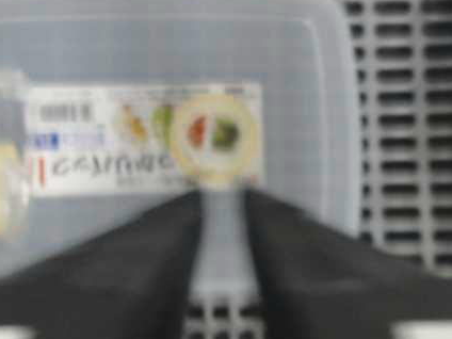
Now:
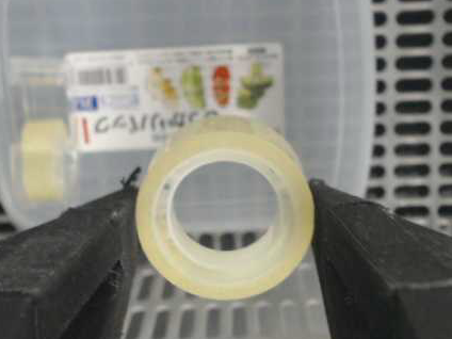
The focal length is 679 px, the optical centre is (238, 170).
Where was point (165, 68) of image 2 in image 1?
[136, 106]
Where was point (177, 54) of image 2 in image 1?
[150, 93]
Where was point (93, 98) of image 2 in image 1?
[54, 136]
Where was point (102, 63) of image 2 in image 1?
[68, 99]
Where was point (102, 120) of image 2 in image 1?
[62, 162]
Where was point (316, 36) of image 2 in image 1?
[296, 78]
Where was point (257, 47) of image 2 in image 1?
[234, 87]
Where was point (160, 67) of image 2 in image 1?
[130, 105]
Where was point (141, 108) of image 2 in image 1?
[106, 148]
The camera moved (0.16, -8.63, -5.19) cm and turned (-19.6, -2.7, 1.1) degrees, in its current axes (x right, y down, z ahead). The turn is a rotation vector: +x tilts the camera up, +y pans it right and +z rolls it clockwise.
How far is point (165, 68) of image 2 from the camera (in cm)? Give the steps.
Match in image 1: (136, 106)
Lens distortion: small
Corrected for the turn = (136, 106) rotated by (19.6, 2.7, -1.1) degrees = (157, -143)
Disparity in y = -143 - 68 = -211 px
Pixels from centre = -143 - 170 = -313 px
Depth = (focal length · move down - pixels from centre · move ahead) / disparity = (679 · (-8.63) - (-313) · (-5.19)) / (-211) = (-5859.77 - 1624.47) / (-211) = -7484.24 / (-211) = 35.5 cm
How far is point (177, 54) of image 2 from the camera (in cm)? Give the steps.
Match in image 1: (150, 93)
Lens distortion: small
Corrected for the turn = (150, 93) rotated by (19.6, 2.7, -1.1) degrees = (171, -159)
Disparity in y = -159 - 54 = -213 px
Pixels from centre = -159 - 170 = -329 px
Depth = (focal length · move down - pixels from centre · move ahead) / disparity = (679 · (-8.63) - (-329) · (-5.19)) / (-213) = (-5859.77 - 1707.51) / (-213) = -7567.28 / (-213) = 35.5 cm
